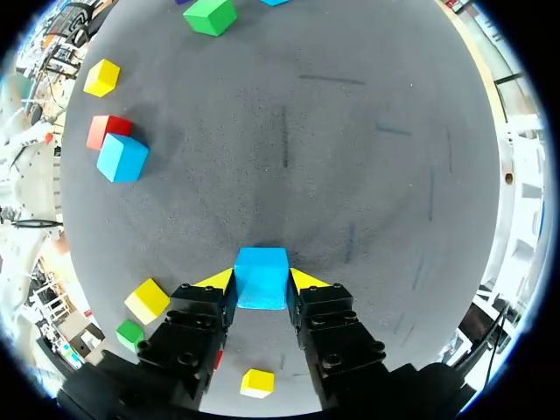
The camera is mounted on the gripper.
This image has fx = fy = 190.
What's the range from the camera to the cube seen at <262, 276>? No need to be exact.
0.10 m

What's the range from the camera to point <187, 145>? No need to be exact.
0.12 m

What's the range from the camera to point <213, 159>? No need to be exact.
0.12 m

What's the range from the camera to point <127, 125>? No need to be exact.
0.12 m

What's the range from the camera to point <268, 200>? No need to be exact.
0.12 m

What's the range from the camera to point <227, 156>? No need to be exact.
0.12 m

